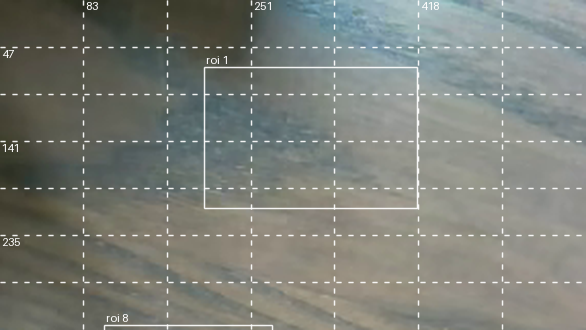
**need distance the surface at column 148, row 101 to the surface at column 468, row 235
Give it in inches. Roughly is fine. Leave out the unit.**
4

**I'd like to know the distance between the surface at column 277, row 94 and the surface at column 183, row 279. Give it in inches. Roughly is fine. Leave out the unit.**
2

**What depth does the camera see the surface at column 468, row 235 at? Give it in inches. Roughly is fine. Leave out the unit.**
8

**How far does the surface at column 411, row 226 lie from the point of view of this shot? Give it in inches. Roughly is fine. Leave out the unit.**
8

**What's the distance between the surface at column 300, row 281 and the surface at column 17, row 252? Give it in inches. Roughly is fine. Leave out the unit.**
3

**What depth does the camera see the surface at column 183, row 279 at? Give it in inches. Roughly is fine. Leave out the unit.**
7

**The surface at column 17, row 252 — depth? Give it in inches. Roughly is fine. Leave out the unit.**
7

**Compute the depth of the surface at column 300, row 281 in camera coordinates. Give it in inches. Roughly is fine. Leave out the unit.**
8

